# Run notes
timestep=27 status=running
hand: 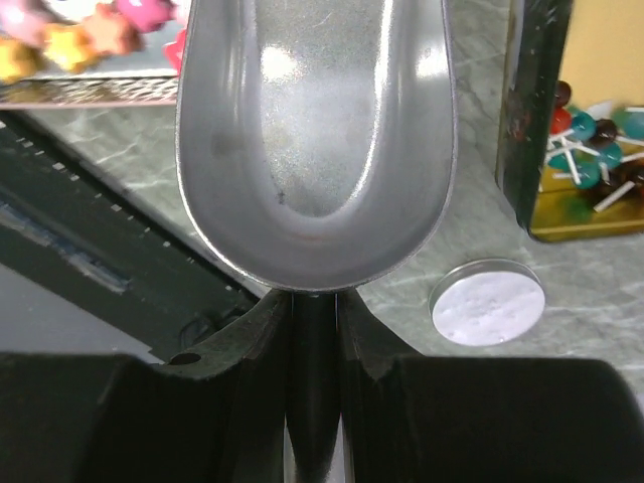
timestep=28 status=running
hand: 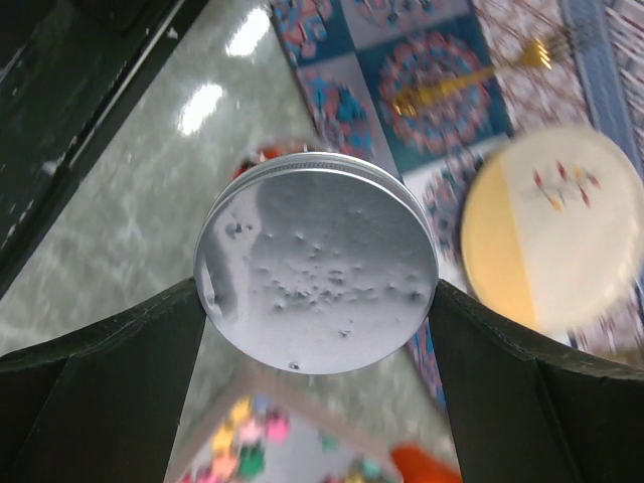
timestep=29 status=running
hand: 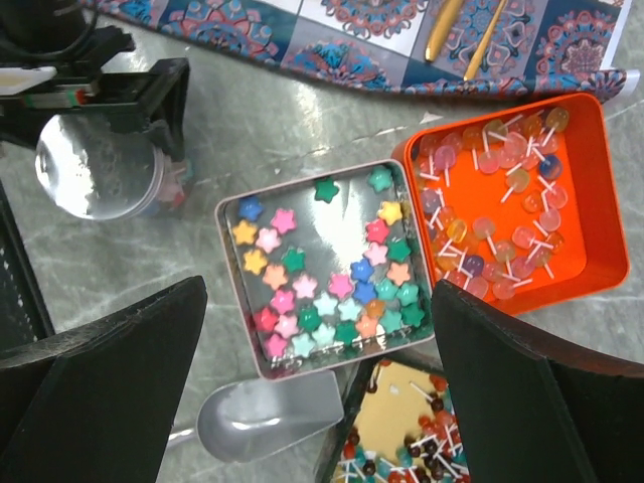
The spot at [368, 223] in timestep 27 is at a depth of 13 centimeters.
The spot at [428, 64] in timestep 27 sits 12 centimeters from the camera.
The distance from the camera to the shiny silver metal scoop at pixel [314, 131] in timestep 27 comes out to 13 centimeters.
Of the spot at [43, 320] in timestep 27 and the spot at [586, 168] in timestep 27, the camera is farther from the spot at [43, 320] in timestep 27.
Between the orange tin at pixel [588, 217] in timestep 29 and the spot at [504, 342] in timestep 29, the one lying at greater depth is the orange tin at pixel [588, 217] in timestep 29.
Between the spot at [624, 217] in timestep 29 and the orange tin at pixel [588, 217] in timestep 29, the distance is 6 centimeters.
